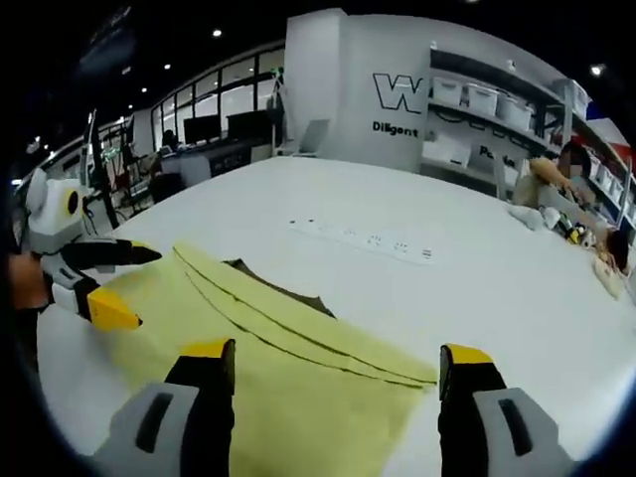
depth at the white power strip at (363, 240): 32 cm
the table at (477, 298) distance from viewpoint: 21 cm
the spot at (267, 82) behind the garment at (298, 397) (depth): 248 cm
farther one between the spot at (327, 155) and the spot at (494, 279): the spot at (327, 155)
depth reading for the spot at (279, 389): 13 cm
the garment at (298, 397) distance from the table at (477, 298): 24 cm
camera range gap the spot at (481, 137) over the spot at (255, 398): 152 cm
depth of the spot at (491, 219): 44 cm
